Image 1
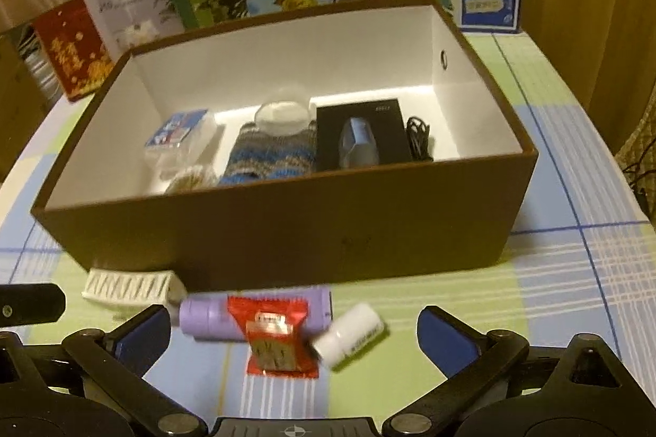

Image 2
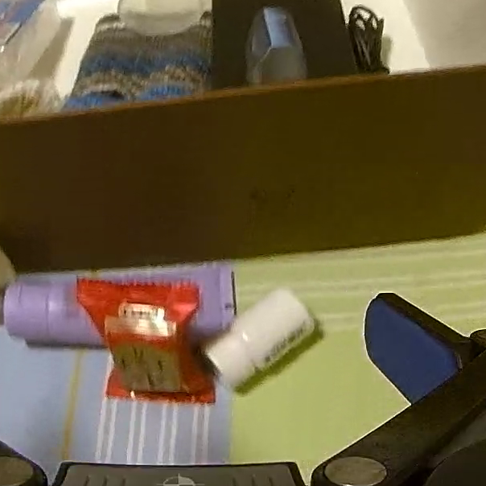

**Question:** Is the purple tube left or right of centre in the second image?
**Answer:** left

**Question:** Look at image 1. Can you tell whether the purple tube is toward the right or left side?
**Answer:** left

